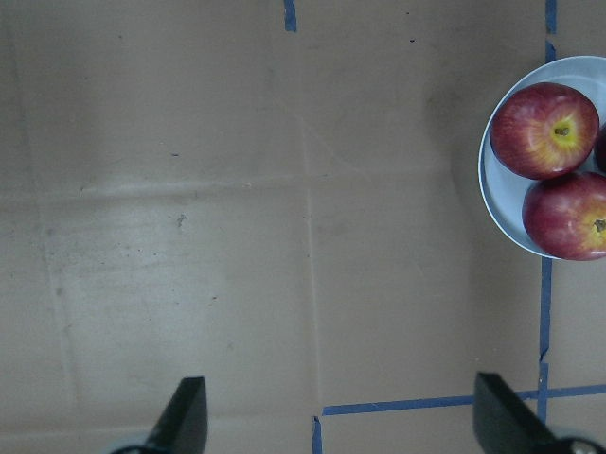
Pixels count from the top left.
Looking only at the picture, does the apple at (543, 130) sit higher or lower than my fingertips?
higher
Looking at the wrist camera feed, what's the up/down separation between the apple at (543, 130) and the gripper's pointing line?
up by 11.5 cm
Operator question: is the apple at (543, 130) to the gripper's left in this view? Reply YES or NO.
NO
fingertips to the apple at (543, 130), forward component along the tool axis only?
19.6 cm
